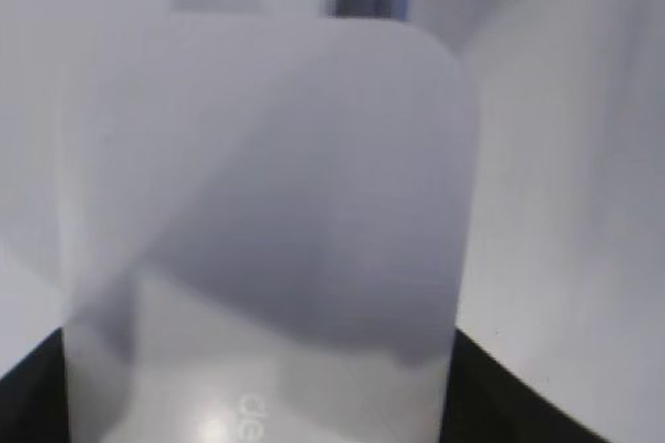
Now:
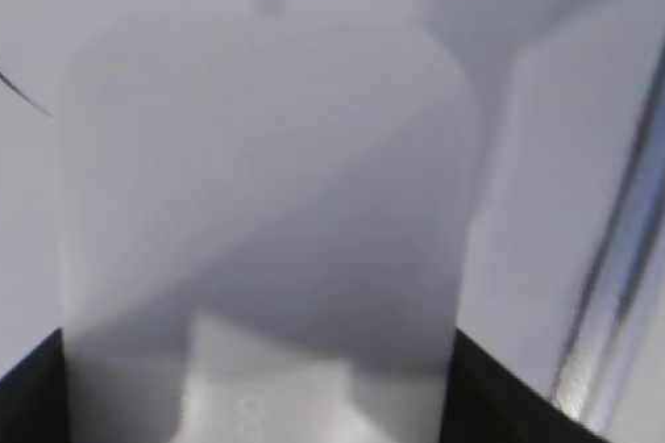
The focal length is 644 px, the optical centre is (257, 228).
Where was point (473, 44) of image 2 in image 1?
out of view
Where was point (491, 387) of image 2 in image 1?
on the gripper
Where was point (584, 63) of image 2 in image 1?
out of view
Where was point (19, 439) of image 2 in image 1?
on the gripper
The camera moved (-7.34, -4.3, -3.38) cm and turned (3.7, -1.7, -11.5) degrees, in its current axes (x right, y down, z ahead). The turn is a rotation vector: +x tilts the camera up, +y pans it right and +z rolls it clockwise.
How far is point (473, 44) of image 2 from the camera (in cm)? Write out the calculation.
In image 1: out of view, so can't triangulate
Estimated depth ≈ 19.2 cm
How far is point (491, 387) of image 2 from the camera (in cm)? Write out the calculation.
In image 1: it moves with the camera, so can't triangulate
Estimated depth ≈ 9.2 cm
